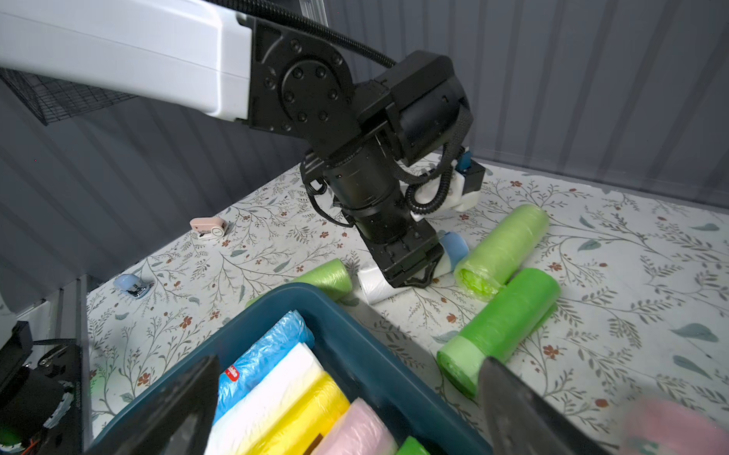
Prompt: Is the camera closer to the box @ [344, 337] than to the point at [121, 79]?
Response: no

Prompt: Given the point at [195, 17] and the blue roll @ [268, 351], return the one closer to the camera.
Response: the point at [195, 17]

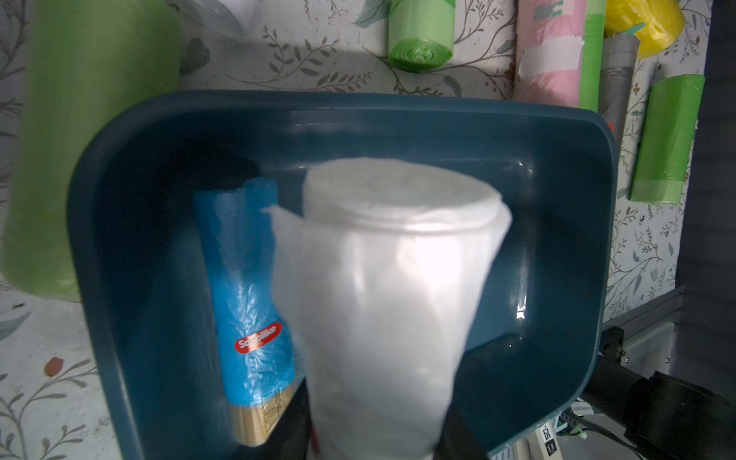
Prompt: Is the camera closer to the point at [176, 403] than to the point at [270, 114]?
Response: no

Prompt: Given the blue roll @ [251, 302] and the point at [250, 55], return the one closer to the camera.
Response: the blue roll @ [251, 302]

